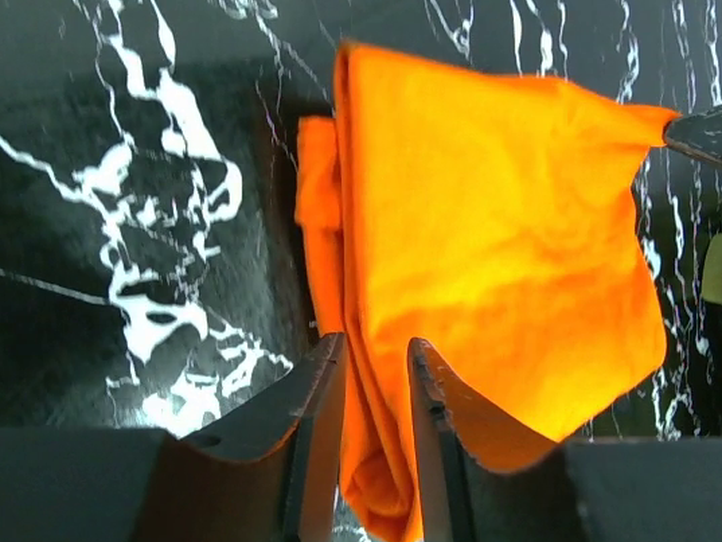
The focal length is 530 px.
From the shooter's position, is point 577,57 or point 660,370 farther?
point 660,370

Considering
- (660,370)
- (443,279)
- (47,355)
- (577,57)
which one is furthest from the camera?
(660,370)

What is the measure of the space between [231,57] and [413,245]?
0.310 feet

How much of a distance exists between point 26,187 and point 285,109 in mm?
92

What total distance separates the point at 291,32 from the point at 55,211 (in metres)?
0.107

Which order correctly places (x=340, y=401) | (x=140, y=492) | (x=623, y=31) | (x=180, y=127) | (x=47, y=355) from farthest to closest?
1. (x=623, y=31)
2. (x=180, y=127)
3. (x=47, y=355)
4. (x=340, y=401)
5. (x=140, y=492)

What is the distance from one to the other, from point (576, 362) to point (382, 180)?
151 millimetres

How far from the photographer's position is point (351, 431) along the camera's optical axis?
0.199 m

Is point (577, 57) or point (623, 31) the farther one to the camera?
point (623, 31)

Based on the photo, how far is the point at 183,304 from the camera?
0.184 m

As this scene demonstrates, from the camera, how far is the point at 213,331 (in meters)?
0.191

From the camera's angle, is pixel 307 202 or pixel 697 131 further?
pixel 697 131

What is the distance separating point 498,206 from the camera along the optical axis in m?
0.229

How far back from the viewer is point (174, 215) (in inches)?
7.11

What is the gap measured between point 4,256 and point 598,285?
26.8 centimetres

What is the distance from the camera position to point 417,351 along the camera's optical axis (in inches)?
5.19

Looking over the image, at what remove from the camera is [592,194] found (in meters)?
0.272

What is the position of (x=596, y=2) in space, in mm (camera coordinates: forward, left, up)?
(330, -150, 172)

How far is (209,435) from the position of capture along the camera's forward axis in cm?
7.9

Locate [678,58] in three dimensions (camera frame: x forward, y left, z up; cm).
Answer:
(40.5, -25.2, 16.9)

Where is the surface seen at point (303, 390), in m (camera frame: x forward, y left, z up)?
(0.102, 0.011, -0.023)

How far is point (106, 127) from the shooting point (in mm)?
167

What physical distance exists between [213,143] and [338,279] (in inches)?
2.60
